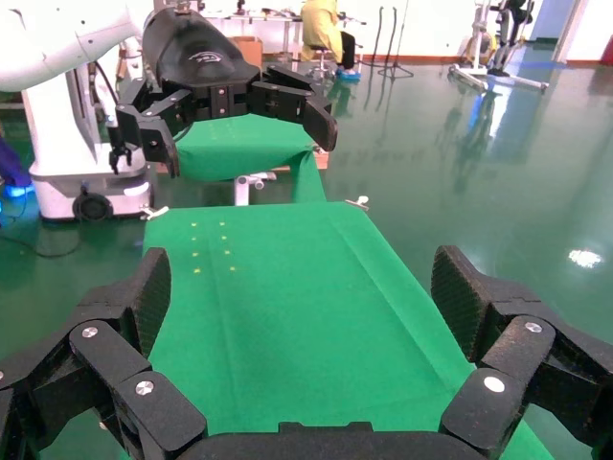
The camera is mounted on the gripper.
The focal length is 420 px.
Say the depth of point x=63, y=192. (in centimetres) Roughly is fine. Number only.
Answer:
182
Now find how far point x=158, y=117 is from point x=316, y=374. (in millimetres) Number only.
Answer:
506
